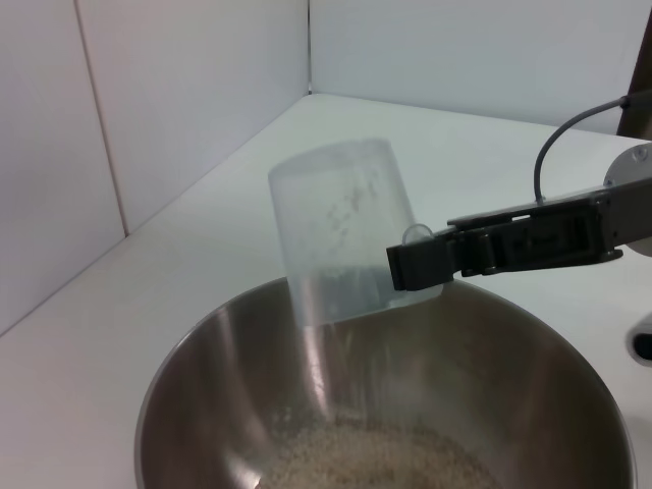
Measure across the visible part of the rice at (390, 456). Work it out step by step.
Actual size ≈ 11.2 cm
Edge pixels: (278, 456), (473, 456)
Size in pixels = 473 − 278 = 195 px
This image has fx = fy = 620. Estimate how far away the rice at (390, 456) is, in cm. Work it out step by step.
Depth = focal length × actual size / size in pixels = 620 × 11.2 / 195 = 35.6 cm
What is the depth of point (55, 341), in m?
0.46
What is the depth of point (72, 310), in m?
0.48
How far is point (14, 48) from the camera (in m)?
0.41
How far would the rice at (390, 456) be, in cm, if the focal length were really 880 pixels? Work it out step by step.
Depth = focal length × actual size / size in pixels = 880 × 11.2 / 195 = 50.5 cm
